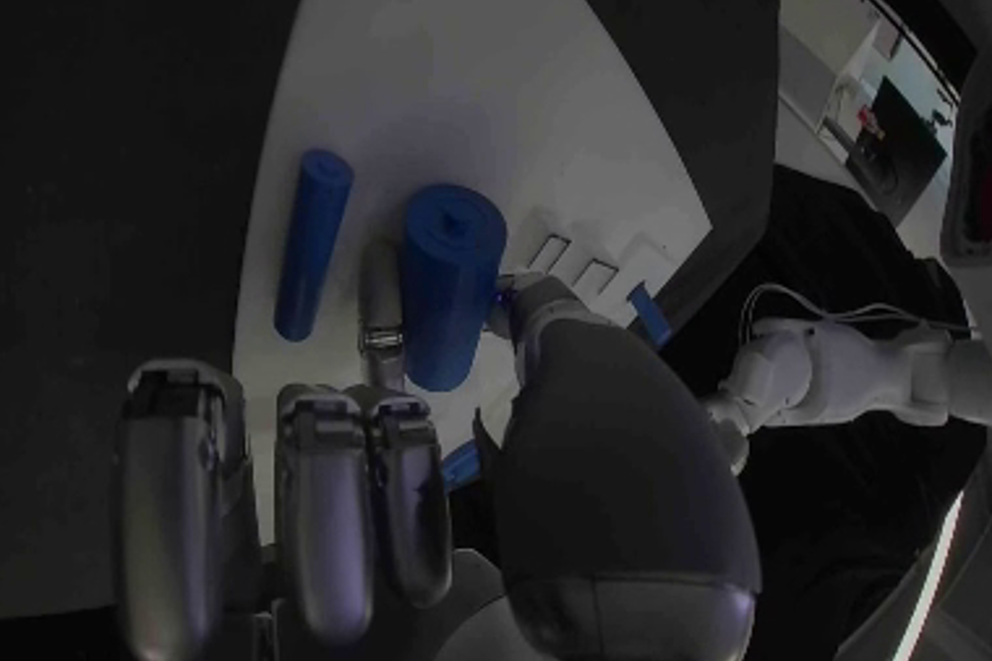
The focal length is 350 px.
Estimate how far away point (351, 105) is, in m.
0.082
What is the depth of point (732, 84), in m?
0.144
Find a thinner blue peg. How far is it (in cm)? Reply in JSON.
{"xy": [311, 241], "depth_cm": 8.8}
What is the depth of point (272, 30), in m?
0.061
